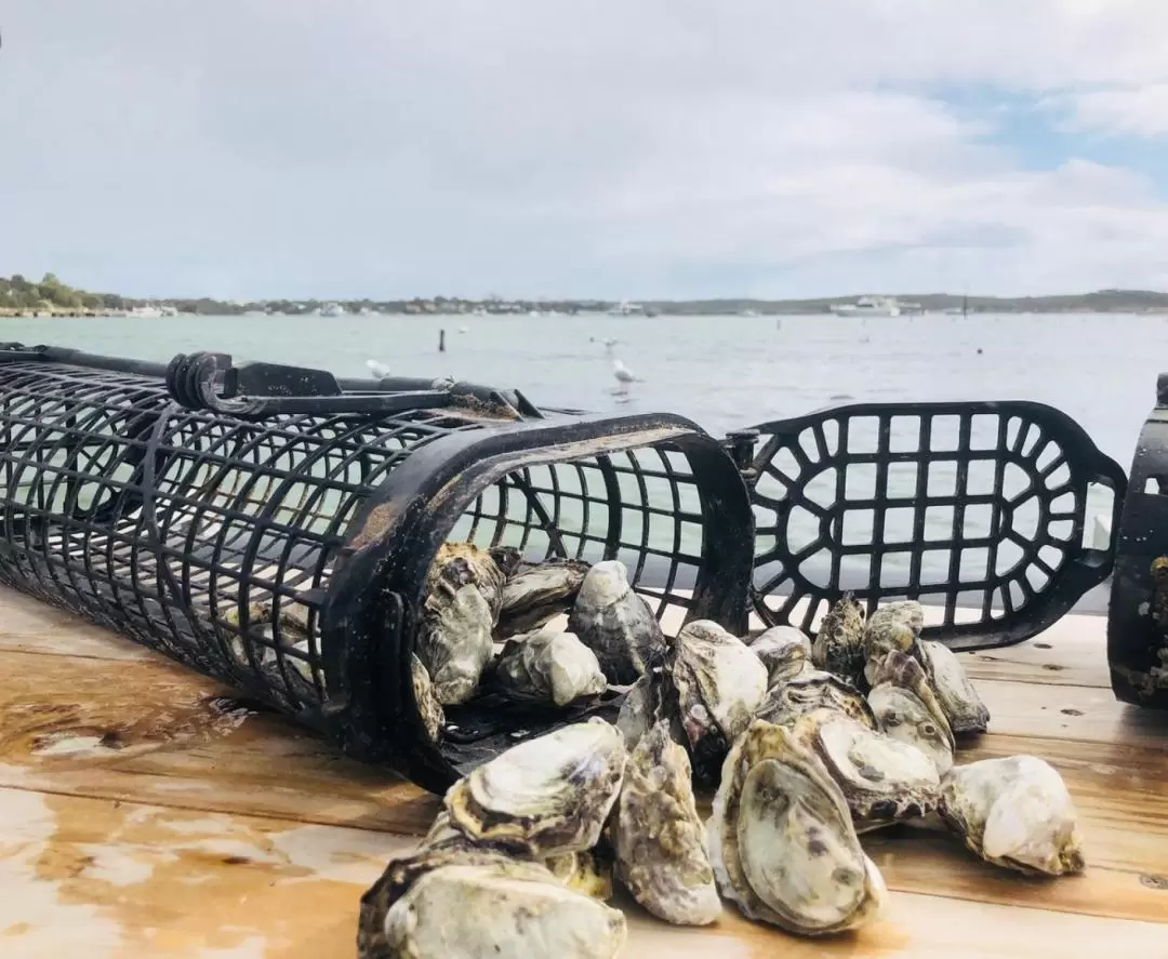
Input: Camera distance of the oyster shell at (788, 839)?
1: 56 centimetres
2: 27 centimetres
3: 117 centimetres
4: 246 centimetres
Output: 1
Input: What's the range from the camera to the spot at pixel (568, 667)?
1: 125 centimetres
2: 70 centimetres
Output: 2
Input: Camera-to-spot at pixel (1146, 798) range?
1: 66 centimetres
2: 106 centimetres
Output: 1
Input: Let me check the distance from the spot at pixel (1146, 798) to the oyster shell at (788, 839).
1: 20 centimetres
2: 35 centimetres
Output: 1
Input: Distance of the spot at pixel (1128, 669) from the lens?
1: 71 centimetres
2: 36 centimetres
3: 18 centimetres
Output: 1
Input: From the camera, how far is the spot at pixel (726, 542)?
1: 79 centimetres
2: 39 centimetres
Output: 1
Input: I'm wondering how far the spot at pixel (568, 667) is from the spot at pixel (1128, 669).
1: 68 centimetres
2: 17 centimetres
3: 43 centimetres
4: 27 centimetres
Output: 4
